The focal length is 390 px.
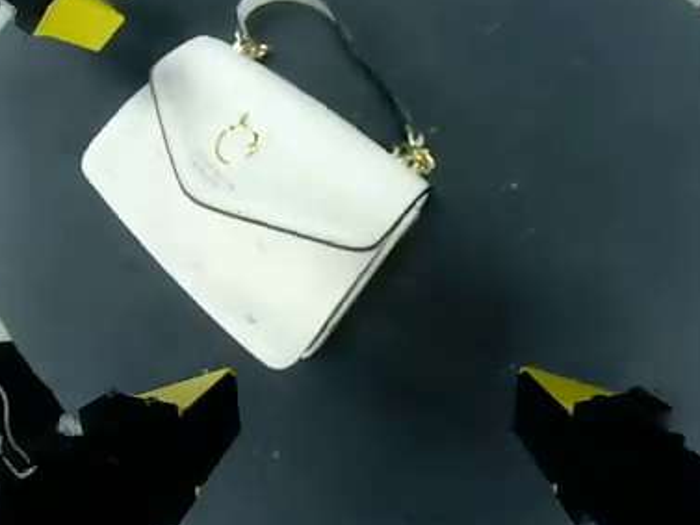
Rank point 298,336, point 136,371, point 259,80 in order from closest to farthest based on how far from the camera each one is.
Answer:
point 298,336 → point 259,80 → point 136,371

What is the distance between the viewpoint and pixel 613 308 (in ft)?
0.733

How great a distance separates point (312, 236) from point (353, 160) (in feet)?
0.150

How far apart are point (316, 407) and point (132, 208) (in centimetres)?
17.1

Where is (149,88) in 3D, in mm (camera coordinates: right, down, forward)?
(-140, -115, 224)

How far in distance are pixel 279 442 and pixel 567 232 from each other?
9.48 inches

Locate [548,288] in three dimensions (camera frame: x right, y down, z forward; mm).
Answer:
(128, 19, 231)

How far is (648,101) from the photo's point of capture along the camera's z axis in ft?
0.746

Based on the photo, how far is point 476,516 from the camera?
226mm

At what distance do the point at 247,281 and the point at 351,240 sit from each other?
0.193 feet

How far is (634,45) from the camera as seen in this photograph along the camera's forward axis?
0.231 m

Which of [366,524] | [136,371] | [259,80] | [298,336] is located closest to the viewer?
[298,336]

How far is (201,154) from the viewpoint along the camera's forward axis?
20.6 centimetres

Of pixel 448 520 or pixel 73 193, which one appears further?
pixel 73 193

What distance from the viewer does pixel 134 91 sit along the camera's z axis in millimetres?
285

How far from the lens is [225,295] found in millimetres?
203

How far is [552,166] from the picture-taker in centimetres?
23.6

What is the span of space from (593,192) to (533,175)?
47mm

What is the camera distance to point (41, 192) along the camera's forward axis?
296 mm

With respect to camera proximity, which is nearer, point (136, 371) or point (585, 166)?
point (585, 166)

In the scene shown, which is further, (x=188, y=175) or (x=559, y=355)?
(x=559, y=355)

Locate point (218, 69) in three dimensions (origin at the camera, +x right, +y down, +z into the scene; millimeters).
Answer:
(-86, -120, 218)

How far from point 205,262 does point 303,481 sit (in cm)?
16.4
